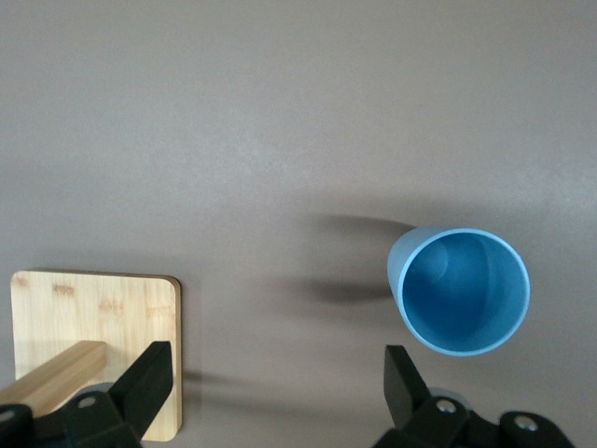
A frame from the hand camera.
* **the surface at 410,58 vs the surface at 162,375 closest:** the surface at 162,375
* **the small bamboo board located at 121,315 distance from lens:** 333 mm
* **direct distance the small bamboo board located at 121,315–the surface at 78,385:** 63 mm
